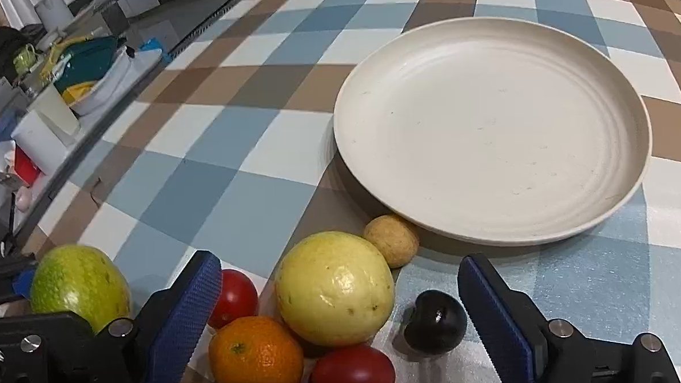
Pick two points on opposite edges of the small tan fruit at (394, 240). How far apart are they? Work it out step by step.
Physical size ≈ 2.6 cm
Endpoints: (375, 218), (411, 259)
Size in pixels = sqrt((411 - 375)^2 + (259 - 218)^2) = 55 px
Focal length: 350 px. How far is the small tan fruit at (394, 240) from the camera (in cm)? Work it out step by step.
Depth = focal length * physical size / size in pixels = 350 * 2.6 / 55 = 16.5 cm
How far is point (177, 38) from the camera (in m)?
2.050
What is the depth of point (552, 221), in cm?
15.7
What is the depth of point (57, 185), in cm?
56.4
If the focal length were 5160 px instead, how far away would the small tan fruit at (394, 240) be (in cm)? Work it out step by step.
Depth = focal length * physical size / size in pixels = 5160 * 2.6 / 55 = 243.9 cm
